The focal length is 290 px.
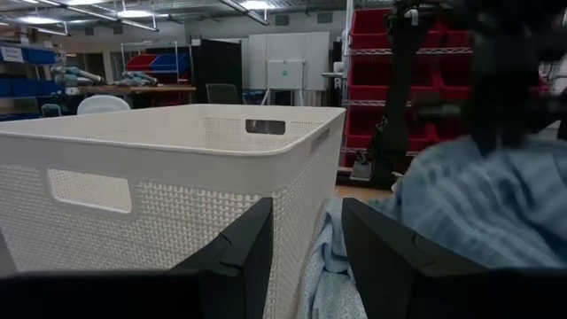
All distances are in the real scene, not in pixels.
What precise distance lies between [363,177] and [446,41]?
1.511 metres

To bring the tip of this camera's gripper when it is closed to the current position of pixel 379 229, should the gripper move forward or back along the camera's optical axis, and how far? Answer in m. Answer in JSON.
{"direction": "back", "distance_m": 0.031}

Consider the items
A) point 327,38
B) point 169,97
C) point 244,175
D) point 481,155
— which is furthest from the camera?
point 327,38

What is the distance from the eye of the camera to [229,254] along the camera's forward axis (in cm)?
6.4

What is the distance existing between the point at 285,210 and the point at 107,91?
11.695 feet

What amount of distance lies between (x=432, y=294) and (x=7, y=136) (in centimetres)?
28.4

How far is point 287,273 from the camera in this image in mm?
219

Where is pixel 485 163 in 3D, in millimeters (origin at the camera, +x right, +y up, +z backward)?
(213, -2, -304)

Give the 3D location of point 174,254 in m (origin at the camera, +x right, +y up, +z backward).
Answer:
(-0.077, -0.065, -0.199)

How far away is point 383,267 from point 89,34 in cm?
689.5

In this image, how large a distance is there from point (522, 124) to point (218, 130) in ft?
1.535

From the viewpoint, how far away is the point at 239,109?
0.545 metres

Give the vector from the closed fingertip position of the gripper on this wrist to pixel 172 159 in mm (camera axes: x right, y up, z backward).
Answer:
(-78, 21, -61)

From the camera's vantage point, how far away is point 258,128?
540mm

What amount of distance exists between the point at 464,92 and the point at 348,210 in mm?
2038

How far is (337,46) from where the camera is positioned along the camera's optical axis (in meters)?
4.663

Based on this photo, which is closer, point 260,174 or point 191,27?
point 260,174

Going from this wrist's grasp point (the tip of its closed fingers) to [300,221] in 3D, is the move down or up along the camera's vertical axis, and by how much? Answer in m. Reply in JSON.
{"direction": "down", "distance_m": 0.031}

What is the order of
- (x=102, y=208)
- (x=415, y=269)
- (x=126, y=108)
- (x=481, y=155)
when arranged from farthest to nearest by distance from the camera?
(x=126, y=108) → (x=481, y=155) → (x=102, y=208) → (x=415, y=269)

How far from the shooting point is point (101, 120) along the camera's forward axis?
0.371 metres

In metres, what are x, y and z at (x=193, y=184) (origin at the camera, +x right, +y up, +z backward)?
(-0.056, -0.014, -0.173)

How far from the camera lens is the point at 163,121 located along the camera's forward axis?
1.568ft

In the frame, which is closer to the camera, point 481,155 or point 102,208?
point 102,208

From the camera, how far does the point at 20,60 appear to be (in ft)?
14.097

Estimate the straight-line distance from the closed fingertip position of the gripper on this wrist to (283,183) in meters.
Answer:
0.067

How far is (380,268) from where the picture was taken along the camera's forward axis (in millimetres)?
76

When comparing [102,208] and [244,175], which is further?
[102,208]
